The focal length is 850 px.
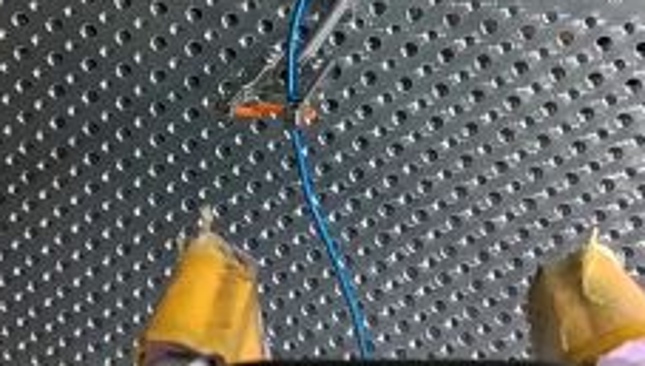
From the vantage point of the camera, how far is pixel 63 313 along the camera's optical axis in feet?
1.913

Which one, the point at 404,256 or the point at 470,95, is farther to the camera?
the point at 404,256

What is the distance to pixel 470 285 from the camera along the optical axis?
51.4cm

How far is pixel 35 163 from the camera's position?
535 mm

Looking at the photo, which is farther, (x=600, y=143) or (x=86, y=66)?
(x=86, y=66)

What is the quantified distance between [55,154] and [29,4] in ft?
0.302

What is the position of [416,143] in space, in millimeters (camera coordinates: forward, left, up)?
(480, -53, 22)

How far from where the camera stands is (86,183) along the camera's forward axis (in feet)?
1.752

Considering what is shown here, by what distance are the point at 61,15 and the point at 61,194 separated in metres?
0.115

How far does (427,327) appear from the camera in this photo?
534 mm

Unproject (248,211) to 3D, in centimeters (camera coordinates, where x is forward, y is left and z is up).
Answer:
(52.2, 4.4, -1.7)

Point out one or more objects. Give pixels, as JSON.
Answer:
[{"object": "orange-marked clip", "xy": [274, 112]}]

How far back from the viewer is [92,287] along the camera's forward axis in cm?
56.9

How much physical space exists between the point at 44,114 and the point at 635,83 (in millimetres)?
339

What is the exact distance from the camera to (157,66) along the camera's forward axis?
490mm

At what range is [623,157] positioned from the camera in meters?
0.459

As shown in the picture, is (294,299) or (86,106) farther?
(294,299)

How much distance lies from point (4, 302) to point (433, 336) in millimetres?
284
